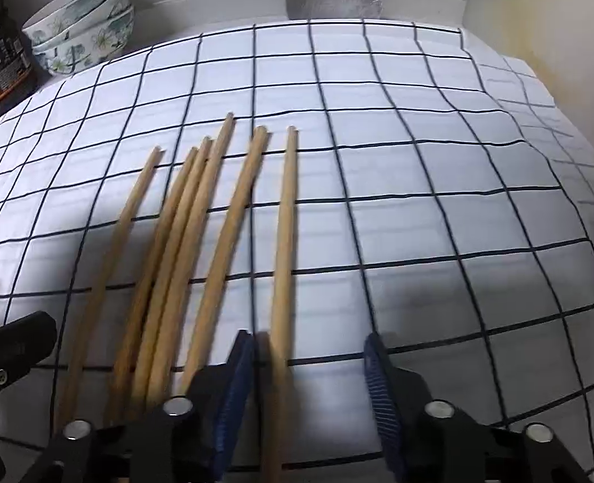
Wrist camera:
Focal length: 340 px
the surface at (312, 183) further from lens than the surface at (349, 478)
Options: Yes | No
Yes
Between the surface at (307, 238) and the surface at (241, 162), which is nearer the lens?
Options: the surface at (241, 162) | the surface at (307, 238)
the surface at (307, 238)
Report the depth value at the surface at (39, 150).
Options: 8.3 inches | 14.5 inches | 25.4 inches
8.3 inches
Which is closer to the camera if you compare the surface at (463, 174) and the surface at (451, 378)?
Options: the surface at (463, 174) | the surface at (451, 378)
the surface at (451, 378)
